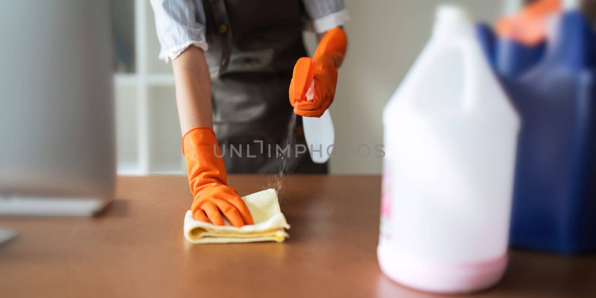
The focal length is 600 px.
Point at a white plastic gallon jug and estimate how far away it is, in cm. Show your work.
Position in the image: (449, 165)
Opposite edges: (441, 292), (456, 8)
Size in the image = sqrt((456 - 441)**2 + (292 - 8)**2) = 284 px
True size ~ 34.3 cm
Distance from the camera = focal length * true size / size in the image = 600 * 34.3 / 284 = 72.5 cm
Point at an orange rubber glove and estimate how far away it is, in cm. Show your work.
Position in the image: (211, 181)
Opposite edges: (190, 130), (234, 225)
Size in the image = sqrt((234 - 190)**2 + (225 - 130)**2) = 105 px
True size ~ 19.5 cm
Distance from the camera = focal length * true size / size in the image = 600 * 19.5 / 105 = 111.4 cm
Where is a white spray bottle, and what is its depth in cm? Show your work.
Position in the image: (318, 132)
Opposite edges: (311, 80), (322, 162)
Size in the image = sqrt((322 - 311)**2 + (162 - 80)**2) = 83 px
True size ~ 18.8 cm
Distance from the camera = focal length * true size / size in the image = 600 * 18.8 / 83 = 135.9 cm
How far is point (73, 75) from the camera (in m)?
0.893
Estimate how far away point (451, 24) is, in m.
0.709
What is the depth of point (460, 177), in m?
0.716
